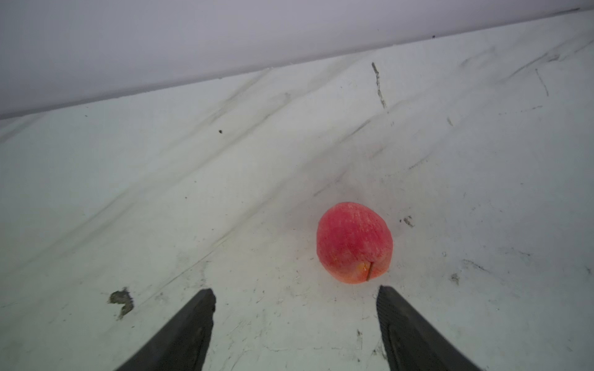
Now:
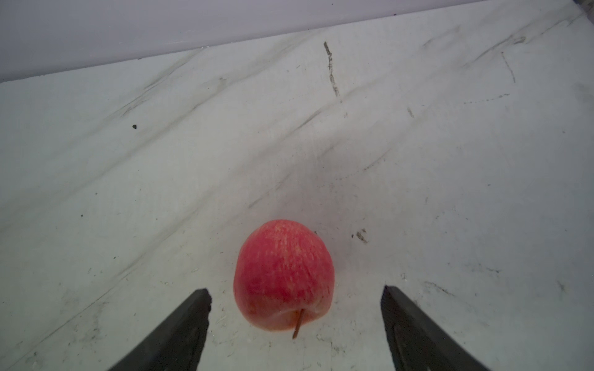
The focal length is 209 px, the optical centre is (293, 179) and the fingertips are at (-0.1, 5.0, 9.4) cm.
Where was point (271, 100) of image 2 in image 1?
[328, 111]
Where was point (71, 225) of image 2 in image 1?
[178, 205]
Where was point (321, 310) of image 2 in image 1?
[383, 269]
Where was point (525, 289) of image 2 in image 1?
[554, 270]
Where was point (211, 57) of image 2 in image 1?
[277, 77]
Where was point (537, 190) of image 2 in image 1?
[567, 190]
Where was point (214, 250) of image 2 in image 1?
[288, 227]
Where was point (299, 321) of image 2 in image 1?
[368, 276]
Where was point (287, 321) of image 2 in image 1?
[359, 274]
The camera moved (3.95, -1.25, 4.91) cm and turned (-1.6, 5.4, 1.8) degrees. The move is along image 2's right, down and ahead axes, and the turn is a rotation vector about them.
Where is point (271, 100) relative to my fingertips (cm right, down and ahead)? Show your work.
Match in image 1: (328, 111)
Lens distortion: small
Corrected for the turn = (328, 111) rotated by (1.6, -5.4, -1.8) degrees = (306, 104)
Parallax in x = 306 - 271 = 35 px
Pixels from centre = 306 - 293 = 13 px
Depth = (focal length * move right - pixels from centre * move ahead) / parallax = (209 * 3.95 - 13 * 4.91) / 35 = (825.55 - 63.83) / 35 = 761.72 / 35 = 21.8 cm
Right of the camera ~ -2.3 cm
Down from the camera ~ -7.7 cm
Offset = (right, down, depth) - fingertips = (-2.3, -7.7, 21.8) - (-0.1, 5.0, 9.4) = (-2.2, -12.7, 12.4) cm
Between the fingers? no
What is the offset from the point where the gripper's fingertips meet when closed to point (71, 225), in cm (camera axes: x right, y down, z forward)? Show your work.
Match in image 1: (178, 205)
Lens distortion: small
Corrected for the turn = (178, 205) rotated by (1.6, -5.4, -1.8) degrees = (152, 205)
Parallax in x = 152 - 71 = 81 px
Pixels from centre = 152 - 293 = -141 px
Depth = (focal length * move right - pixels from centre * move ahead) / parallax = (209 * 3.95 - (-141) * 4.91) / 81 = (825.55 - (-692.31)) / 81 = 1517.86 / 81 = 18.7 cm
Right of the camera ~ -20.0 cm
Down from the camera ~ 3.9 cm
Offset = (right, down, depth) - fingertips = (-20.0, 3.9, 18.7) - (-0.1, 5.0, 9.4) = (-19.9, -1.1, 9.3) cm
Between the fingers? no
